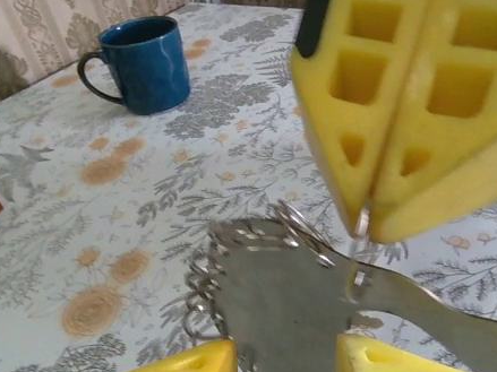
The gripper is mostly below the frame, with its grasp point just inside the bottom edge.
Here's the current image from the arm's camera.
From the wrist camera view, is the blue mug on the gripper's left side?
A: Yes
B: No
A
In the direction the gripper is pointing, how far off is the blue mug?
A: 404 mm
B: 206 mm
A
